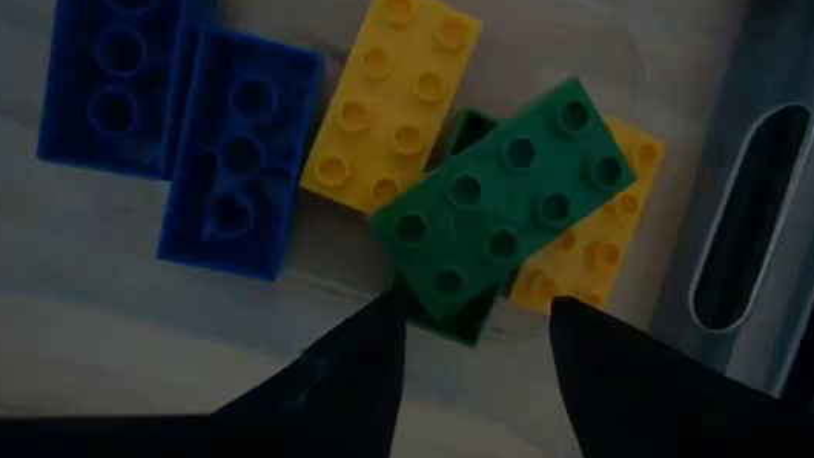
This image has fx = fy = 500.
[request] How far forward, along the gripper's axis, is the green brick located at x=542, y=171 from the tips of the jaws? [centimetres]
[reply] 2.9 centimeters
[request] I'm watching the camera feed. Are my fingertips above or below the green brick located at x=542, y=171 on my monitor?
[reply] below
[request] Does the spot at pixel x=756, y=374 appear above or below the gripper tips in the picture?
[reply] below
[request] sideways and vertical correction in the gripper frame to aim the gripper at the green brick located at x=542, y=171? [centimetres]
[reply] right by 1.7 centimeters; up by 2.4 centimeters
